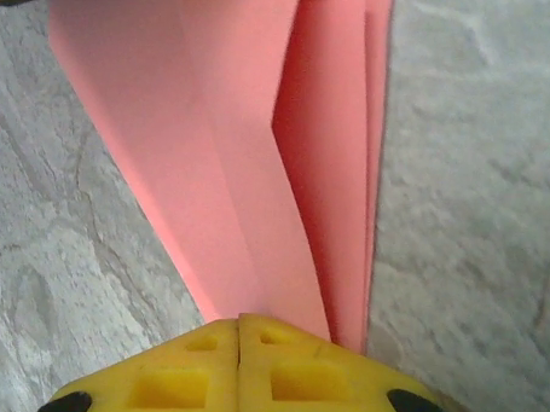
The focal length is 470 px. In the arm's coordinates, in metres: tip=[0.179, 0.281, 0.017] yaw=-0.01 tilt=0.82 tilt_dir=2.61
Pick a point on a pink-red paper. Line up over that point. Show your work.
Pink-red paper: pixel (224, 65)
Where the gripper would land: (253, 334)
Offset right in the image ≈ -0.002 m
Offset up in the image ≈ 0.054 m
Image right, in the arm's axes = (cos(yaw), sin(yaw)) = (cos(-0.01), sin(-0.01)) = (1.000, -0.010)
Image up, in the arm's axes = (-sin(yaw), cos(yaw)) = (0.010, 1.000)
Move = offset right × image right + offset up × image up = -0.002 × (1.000, -0.010) + 0.054 × (0.010, 1.000) = (-0.001, 0.054) m
Target = tip + move = (0.179, 0.281) + (-0.001, 0.054) = (0.178, 0.335) m
Distance to move = √((-0.001)² + 0.054²) = 0.054 m
Lined up to begin with (within 0.02 m)? 0.054 ≥ 0.02, so no
